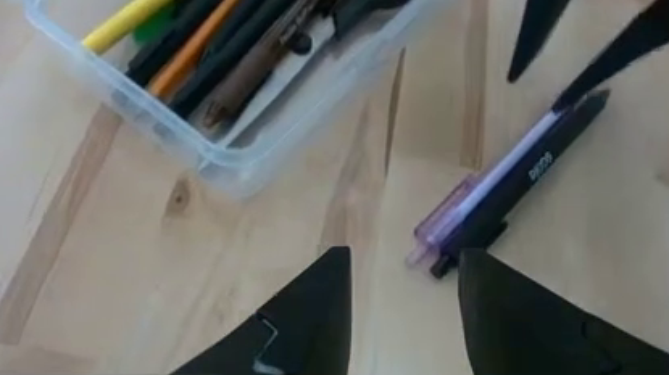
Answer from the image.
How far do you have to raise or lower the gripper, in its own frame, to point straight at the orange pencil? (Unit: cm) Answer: up by 1.8
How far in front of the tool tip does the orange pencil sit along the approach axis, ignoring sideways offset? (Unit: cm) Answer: 14.4
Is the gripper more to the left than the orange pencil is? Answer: nope
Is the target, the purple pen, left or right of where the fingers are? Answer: right
